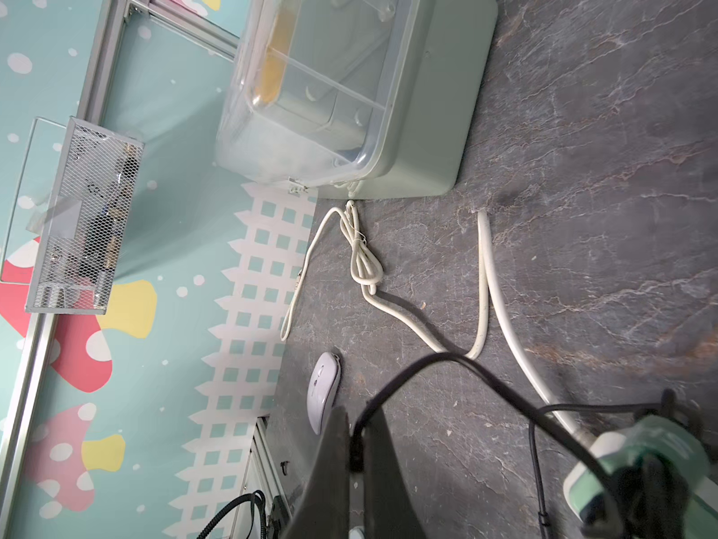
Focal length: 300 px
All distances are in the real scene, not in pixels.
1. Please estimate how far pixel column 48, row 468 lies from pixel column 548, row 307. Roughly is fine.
~83 centimeters
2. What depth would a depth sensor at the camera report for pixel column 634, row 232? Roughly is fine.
~19 centimeters
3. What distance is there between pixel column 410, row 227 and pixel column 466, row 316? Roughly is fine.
~13 centimeters
